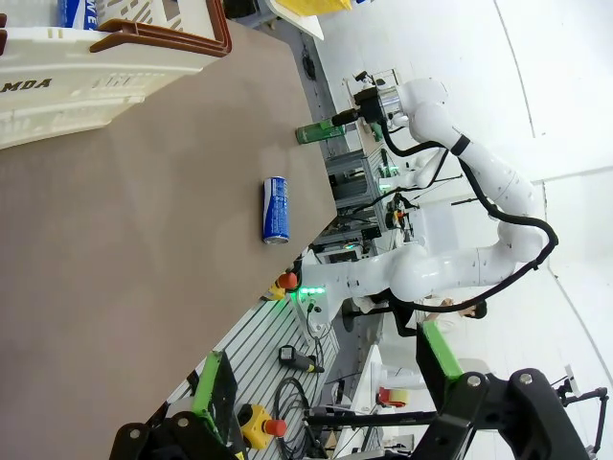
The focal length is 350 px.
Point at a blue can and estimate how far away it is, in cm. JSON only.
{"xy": [277, 211], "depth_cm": 68.7}
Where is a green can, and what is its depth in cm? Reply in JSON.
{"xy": [319, 133], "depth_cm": 93.2}
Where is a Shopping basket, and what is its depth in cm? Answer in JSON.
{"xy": [105, 67], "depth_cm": 20.7}
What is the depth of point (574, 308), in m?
2.881
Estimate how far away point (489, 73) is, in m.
3.361
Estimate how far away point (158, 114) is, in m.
0.469
